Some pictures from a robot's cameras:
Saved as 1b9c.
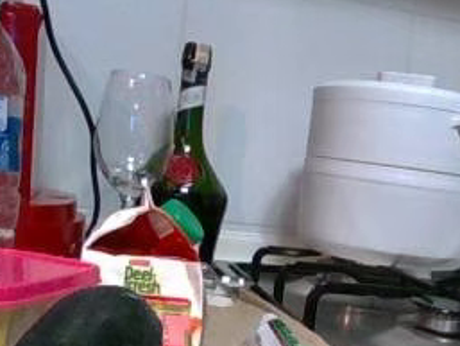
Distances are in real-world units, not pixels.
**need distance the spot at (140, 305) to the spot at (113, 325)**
10 millimetres or so.

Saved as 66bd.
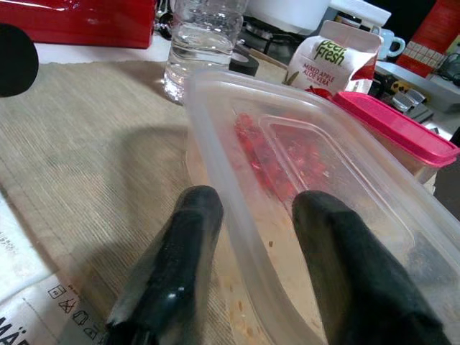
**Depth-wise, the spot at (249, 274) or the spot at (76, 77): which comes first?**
The spot at (249, 274) is closest.

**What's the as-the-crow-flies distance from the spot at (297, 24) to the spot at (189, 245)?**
approx 600 millimetres

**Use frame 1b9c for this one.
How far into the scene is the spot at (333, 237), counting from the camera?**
Roughly 687 millimetres from the viewpoint.

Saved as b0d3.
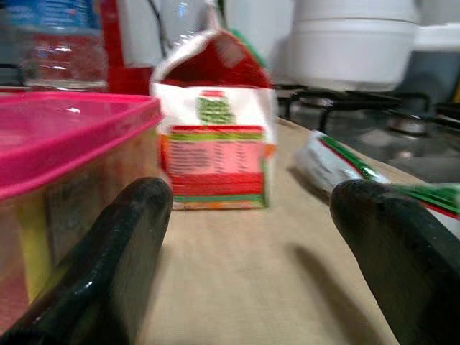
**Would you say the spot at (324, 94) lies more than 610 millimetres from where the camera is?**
no

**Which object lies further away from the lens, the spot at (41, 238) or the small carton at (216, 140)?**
My answer is the small carton at (216, 140).

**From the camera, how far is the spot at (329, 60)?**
414 millimetres or so.

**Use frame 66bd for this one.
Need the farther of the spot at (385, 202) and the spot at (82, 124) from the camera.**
I'd go with the spot at (82, 124).

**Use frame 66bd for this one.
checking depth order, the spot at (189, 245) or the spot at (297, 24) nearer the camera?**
Closer: the spot at (189, 245)

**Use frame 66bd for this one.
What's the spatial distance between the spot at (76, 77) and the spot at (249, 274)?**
That's roughly 273 millimetres.

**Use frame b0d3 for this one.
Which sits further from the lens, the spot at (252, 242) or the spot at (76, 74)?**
The spot at (76, 74) lies farther out.

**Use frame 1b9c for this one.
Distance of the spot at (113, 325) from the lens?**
88 millimetres.

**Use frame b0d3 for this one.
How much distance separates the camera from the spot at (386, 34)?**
Approximately 389 millimetres.

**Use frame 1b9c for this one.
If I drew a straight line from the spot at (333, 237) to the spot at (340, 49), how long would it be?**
My estimate is 301 millimetres.

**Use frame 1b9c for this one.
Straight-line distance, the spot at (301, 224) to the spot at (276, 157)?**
168 millimetres or so.

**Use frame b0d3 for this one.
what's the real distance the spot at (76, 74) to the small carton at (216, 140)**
It comes to 150 millimetres.

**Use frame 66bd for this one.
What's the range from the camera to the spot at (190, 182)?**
Looks like 196 millimetres.

